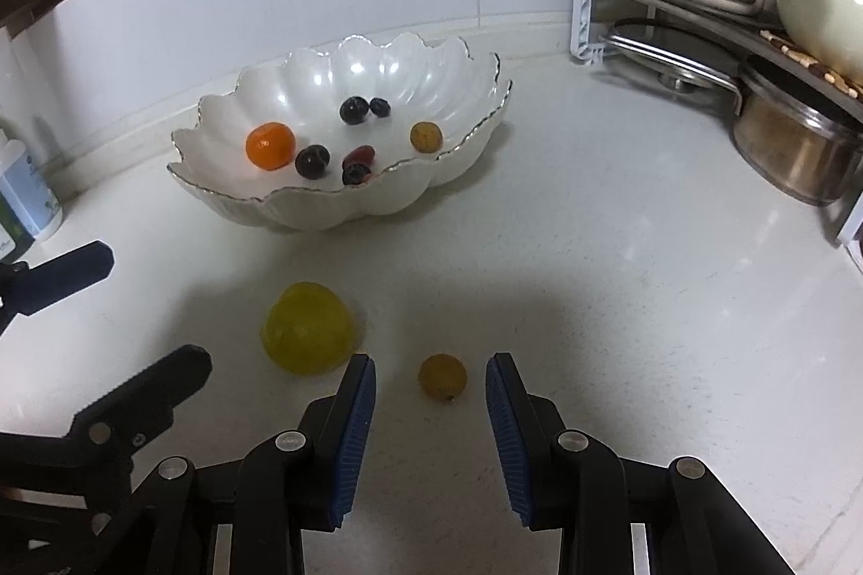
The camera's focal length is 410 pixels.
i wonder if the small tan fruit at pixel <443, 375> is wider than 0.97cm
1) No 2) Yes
2) Yes
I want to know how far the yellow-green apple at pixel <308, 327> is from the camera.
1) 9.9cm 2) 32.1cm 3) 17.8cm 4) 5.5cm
3) 17.8cm
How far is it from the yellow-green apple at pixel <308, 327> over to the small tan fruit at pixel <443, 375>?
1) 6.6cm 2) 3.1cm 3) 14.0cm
1) 6.6cm
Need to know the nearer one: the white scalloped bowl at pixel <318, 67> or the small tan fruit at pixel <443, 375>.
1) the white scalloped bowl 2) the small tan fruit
2) the small tan fruit
